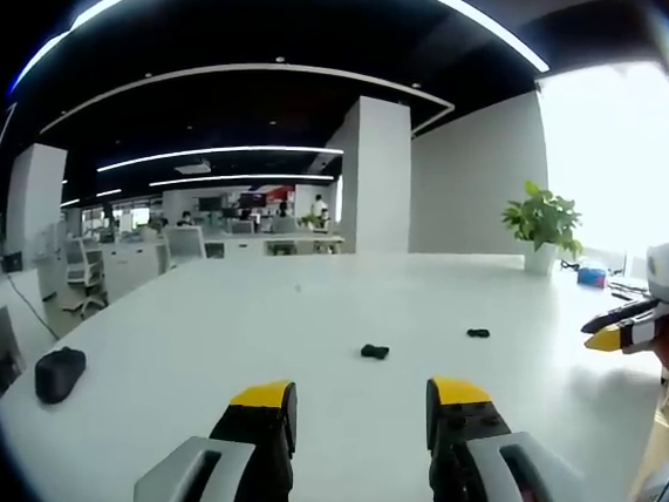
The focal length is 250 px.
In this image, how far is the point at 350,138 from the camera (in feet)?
9.799

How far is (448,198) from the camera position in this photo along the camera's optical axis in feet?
10.085

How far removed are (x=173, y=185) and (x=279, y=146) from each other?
2.833 metres

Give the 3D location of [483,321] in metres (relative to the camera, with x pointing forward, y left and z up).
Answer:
(0.338, -0.240, -0.113)

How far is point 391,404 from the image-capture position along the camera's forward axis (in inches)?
6.97

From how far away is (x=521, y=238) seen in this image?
0.785 m

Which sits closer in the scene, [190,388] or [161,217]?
[190,388]

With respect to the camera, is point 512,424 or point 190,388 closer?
point 512,424

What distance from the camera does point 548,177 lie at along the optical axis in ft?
5.122

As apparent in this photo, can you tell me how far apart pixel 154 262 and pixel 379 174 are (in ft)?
8.777

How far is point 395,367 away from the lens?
0.768ft

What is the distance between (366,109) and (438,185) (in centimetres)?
148.2

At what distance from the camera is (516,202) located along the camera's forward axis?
766mm

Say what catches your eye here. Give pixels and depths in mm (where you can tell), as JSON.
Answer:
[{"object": "potted plant", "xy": [541, 222], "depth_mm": 658}, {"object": "black computer mouse", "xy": [59, 372]}, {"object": "white table", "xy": [202, 325], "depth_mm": 328}, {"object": "white pillar", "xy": [376, 173], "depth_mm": 2840}]

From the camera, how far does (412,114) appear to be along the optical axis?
10.513ft

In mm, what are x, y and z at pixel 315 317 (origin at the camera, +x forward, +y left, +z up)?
(383, 31, -104)

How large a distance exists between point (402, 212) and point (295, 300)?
2.742 m

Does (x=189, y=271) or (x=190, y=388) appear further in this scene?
(x=189, y=271)
